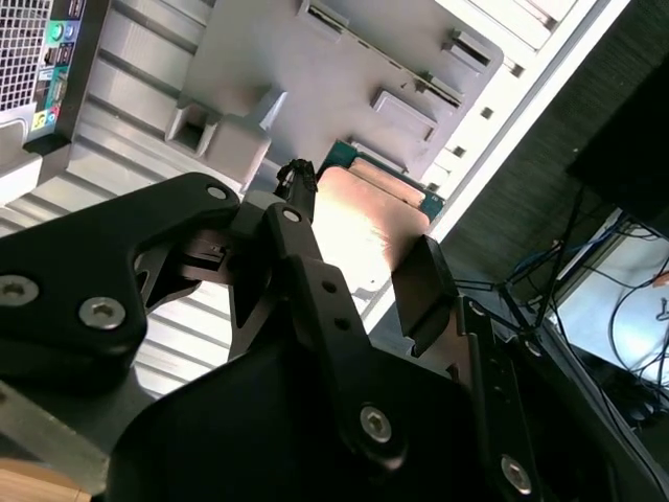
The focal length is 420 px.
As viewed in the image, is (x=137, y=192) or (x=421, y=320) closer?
(x=137, y=192)

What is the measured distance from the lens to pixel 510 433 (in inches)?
3.07

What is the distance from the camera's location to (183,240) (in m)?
0.097

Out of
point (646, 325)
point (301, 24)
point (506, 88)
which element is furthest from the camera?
point (646, 325)

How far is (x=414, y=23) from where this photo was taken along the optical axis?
31.8cm

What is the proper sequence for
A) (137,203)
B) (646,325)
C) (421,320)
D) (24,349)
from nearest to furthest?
(24,349) < (137,203) < (421,320) < (646,325)

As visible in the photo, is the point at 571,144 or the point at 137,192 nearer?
the point at 137,192

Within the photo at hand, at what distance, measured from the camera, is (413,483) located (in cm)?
6.5

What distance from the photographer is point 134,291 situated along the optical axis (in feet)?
0.236

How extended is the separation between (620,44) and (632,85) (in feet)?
0.403

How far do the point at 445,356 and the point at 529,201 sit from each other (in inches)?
52.48

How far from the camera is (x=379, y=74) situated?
33.6cm

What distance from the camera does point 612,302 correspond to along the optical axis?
1322 millimetres

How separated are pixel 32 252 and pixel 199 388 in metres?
0.036

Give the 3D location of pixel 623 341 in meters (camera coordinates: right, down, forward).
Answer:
(1.002, 0.324, 1.414)

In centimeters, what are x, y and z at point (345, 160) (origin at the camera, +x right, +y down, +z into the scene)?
(0.4, -3.0, 14.1)

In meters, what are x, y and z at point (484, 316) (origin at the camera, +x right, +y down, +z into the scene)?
(0.044, 0.020, 0.119)

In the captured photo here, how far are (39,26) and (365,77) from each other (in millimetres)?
229

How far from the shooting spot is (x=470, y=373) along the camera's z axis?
0.091 meters

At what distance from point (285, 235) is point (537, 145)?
4.240 feet

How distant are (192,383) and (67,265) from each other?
30mm

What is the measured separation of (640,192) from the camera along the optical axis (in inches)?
39.06

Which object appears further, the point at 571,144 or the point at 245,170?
the point at 571,144
